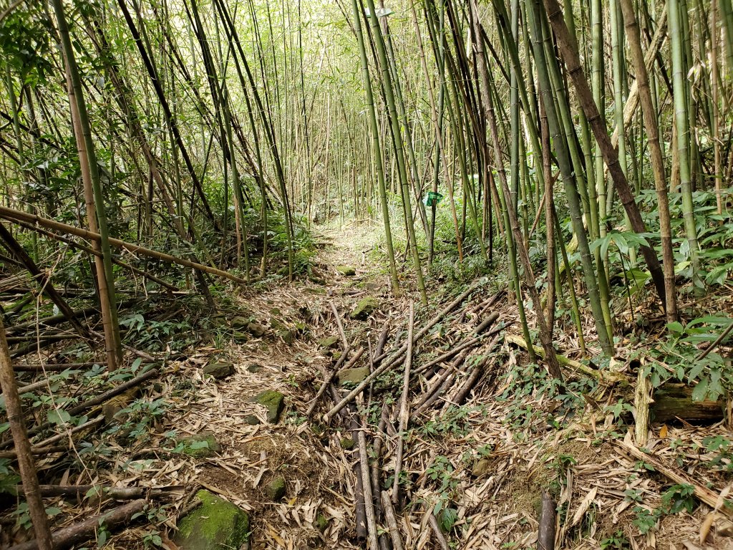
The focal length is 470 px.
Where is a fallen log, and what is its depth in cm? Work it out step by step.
Position in the image: (403, 404)
Endpoints: (394, 501), (414, 304)
Size in pixels = √((414 - 394)² + (501 - 304)²) = 198 px
Real size ≈ 125.0 cm
Distance = focal length · real size / size in pixels = 470 · 125.0 / 198 = 296.7 cm
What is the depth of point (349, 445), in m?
2.897
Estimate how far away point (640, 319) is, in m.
2.435
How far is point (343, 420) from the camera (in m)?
3.080
